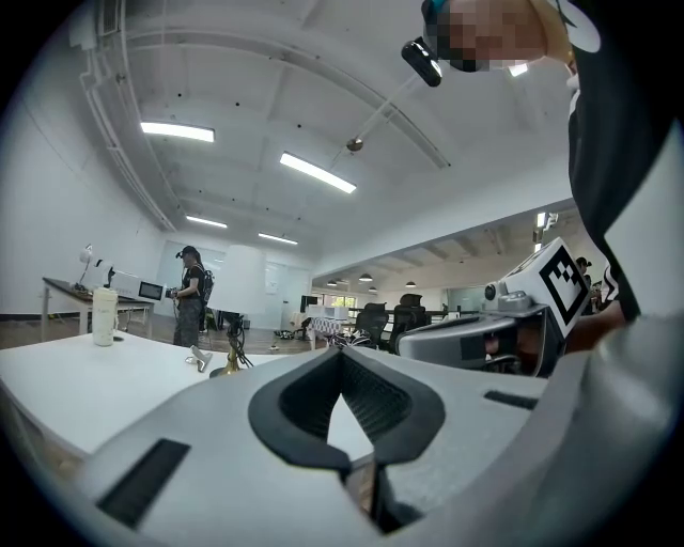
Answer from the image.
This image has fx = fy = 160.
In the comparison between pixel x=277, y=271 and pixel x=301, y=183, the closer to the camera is pixel x=301, y=183.
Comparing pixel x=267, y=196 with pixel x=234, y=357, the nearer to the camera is pixel x=234, y=357.
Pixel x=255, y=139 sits 2.18m from the camera.
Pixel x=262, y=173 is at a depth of 3.04m.
